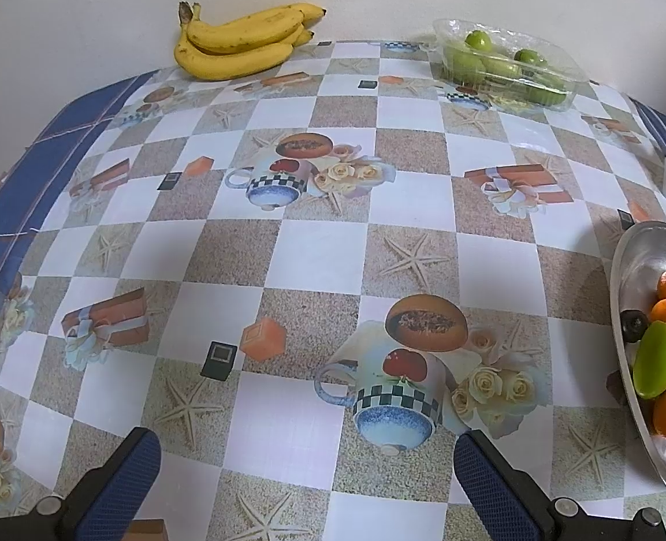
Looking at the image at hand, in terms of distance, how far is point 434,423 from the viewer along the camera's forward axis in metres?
0.183

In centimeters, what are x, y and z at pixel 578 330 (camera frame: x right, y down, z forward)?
(17.5, 3.4, 20.5)

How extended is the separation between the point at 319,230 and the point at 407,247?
0.066 m

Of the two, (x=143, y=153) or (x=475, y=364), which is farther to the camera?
(x=143, y=153)

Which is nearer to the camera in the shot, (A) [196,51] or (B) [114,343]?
(B) [114,343]

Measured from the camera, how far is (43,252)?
0.299 metres

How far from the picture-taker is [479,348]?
0.206 m

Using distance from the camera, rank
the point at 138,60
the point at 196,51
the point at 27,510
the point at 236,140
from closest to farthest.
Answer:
the point at 27,510 < the point at 236,140 < the point at 196,51 < the point at 138,60

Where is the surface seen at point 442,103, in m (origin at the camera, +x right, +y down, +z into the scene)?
(0.121, -0.187, 0.348)

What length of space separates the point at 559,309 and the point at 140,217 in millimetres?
359

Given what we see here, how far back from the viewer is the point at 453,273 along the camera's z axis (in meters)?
0.237

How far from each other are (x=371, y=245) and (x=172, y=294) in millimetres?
151

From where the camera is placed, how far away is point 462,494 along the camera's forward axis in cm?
15.9

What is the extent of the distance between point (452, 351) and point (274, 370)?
0.110 meters

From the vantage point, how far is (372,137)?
321mm

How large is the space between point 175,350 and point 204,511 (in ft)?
0.362

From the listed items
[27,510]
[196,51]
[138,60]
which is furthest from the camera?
[138,60]

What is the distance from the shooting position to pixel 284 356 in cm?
21.2

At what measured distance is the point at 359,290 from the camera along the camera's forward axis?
235 mm

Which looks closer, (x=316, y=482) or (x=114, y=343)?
(x=316, y=482)

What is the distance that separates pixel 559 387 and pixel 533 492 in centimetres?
15.5

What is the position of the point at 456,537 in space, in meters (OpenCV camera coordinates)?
(0.072, 0.141, 0.144)

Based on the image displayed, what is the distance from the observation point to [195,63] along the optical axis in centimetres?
41.4
